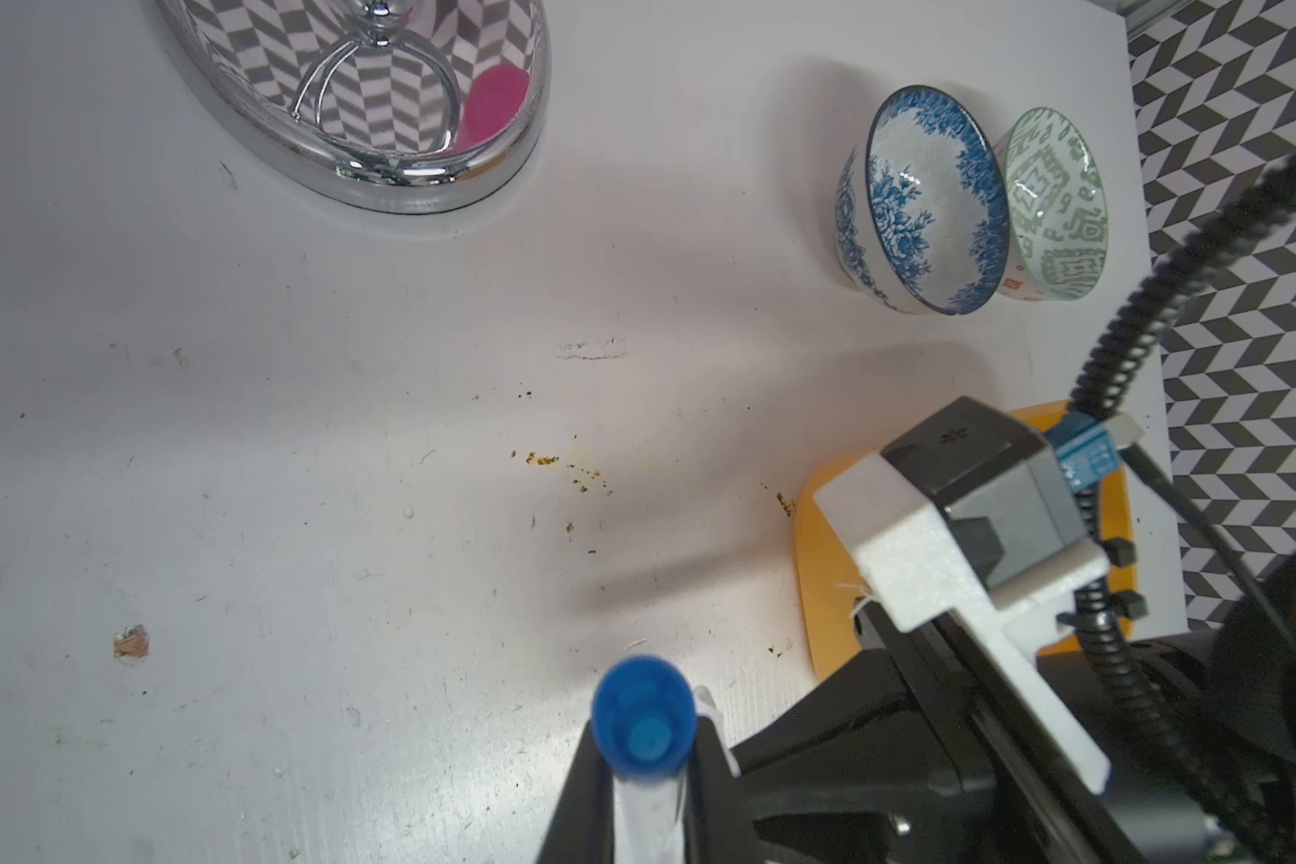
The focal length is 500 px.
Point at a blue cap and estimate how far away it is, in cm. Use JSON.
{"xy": [643, 704], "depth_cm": 7.6}
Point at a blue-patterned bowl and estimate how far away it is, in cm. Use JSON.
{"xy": [921, 217], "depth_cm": 33.8}
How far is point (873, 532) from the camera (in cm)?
12.0
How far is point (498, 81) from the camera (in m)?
0.227
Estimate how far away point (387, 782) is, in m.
0.209
